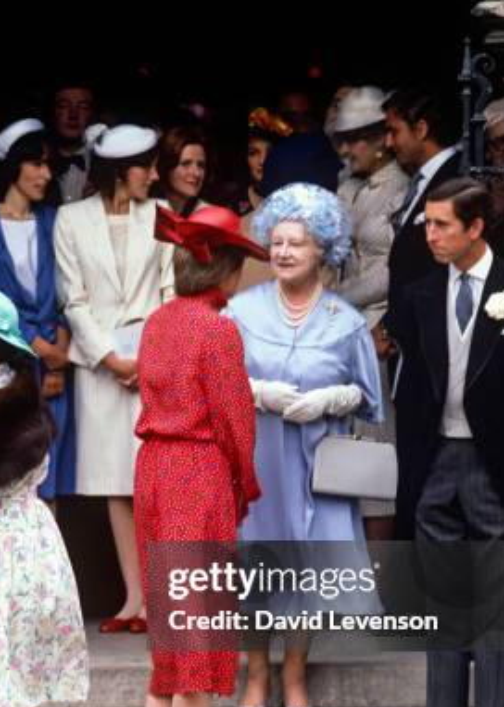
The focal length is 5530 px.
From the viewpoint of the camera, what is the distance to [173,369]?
691 inches

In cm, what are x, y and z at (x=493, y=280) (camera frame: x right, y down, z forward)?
(79, -24, 1812)

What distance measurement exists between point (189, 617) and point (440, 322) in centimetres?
131

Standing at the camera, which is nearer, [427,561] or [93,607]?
[427,561]

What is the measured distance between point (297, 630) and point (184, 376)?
169 centimetres

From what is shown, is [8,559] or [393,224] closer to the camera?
[8,559]

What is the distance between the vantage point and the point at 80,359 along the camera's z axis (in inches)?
814

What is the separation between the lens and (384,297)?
2076 centimetres

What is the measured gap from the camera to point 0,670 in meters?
16.8

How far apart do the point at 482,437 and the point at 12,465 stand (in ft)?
6.16

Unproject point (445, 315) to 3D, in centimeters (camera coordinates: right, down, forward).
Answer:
(64, -12, 1818)

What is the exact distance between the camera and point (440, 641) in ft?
59.7

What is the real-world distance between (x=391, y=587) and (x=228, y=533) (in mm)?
1347

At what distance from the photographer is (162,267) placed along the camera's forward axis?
67.9 ft

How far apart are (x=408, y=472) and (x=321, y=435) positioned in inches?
31.2

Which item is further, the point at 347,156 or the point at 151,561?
the point at 347,156

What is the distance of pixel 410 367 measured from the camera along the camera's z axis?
18.3m

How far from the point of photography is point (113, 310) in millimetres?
20624

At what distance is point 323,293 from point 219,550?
62.2 inches

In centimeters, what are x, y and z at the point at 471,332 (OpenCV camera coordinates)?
(72, -7, 1810)

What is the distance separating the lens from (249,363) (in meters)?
18.9
